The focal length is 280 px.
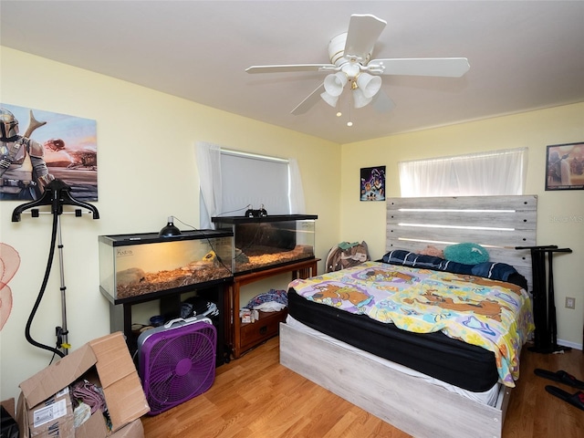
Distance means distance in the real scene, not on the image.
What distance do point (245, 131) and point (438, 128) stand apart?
8.00 feet

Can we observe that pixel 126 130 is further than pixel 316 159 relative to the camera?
No

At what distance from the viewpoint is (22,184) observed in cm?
189

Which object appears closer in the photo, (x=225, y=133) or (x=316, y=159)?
(x=225, y=133)

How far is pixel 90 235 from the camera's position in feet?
7.14

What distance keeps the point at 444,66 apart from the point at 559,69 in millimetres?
1337

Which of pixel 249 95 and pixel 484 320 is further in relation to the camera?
pixel 249 95

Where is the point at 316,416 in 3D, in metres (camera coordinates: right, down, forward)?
(0.16, 1.34, 1.91)

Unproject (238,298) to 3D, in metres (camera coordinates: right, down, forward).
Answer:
(-0.50, 0.74, 2.60)

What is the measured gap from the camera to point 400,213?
12.7 ft

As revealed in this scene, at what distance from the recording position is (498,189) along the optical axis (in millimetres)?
3188

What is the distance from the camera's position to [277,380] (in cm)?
229

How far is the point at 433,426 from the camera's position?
1.67 metres

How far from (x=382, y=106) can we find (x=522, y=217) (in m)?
2.20

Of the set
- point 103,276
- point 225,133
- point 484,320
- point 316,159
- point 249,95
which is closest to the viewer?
point 484,320

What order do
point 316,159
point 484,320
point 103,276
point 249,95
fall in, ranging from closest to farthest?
1. point 484,320
2. point 103,276
3. point 249,95
4. point 316,159

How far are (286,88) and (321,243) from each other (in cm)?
244

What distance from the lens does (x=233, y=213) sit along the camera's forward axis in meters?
3.12

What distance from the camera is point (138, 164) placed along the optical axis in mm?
2416

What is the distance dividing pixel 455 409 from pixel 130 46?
2.96 meters

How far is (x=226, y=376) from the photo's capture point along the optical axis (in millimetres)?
2367

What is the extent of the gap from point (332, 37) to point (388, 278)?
2.16 meters

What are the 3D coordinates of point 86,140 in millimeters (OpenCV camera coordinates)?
(-1567, -594, 2133)
